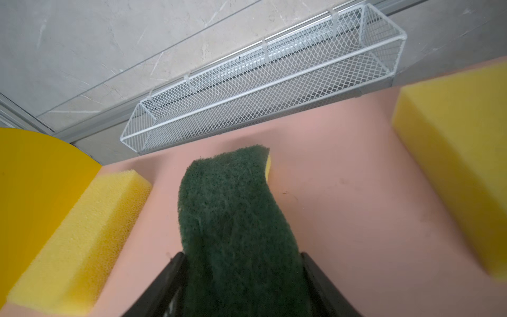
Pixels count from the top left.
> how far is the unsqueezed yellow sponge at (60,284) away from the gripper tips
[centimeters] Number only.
13.8
